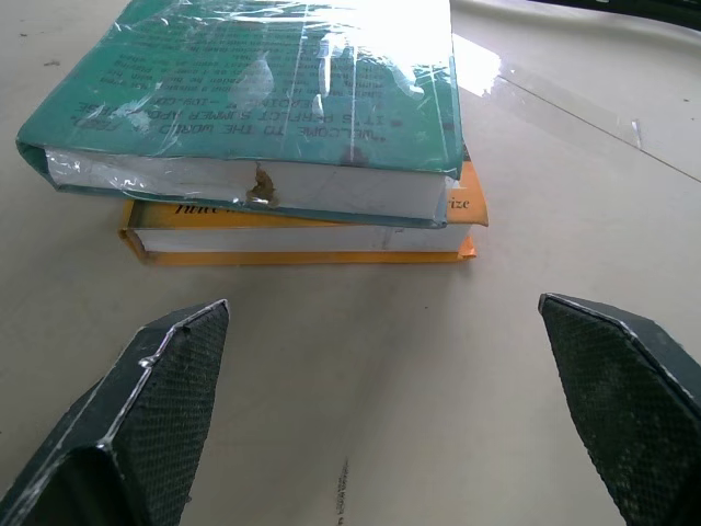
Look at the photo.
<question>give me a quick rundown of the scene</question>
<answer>Two thick books are stacked on a pale, scuffed surface, a green one in shiny clear plastic over an orange one. The gripper's two dark textured fingers are apart at the bottom of the view, with nothing between them. Bright light is glaring off the top cover, and part of something black shows in the top right corner.</answer>
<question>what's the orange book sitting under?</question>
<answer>the green book</answer>
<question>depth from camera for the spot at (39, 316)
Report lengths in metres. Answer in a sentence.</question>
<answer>The estimated depth of the spot at (39, 316) from the camera is 0.162 metres.</answer>
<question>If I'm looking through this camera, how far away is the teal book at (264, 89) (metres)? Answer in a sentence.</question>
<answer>The range from the camera to the teal book at (264, 89) is 0.160 metres.</answer>
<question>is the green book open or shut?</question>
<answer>shut</answer>
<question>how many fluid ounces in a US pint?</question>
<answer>16 fl oz</answer>
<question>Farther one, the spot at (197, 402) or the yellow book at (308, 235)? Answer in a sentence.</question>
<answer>Of the spot at (197, 402) and the yellow book at (308, 235), the one with the larger depth is the yellow book at (308, 235).</answer>
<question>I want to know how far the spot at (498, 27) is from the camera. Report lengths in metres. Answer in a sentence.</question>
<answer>The camera sees the spot at (498, 27) at a depth of 0.319 metres.</answer>
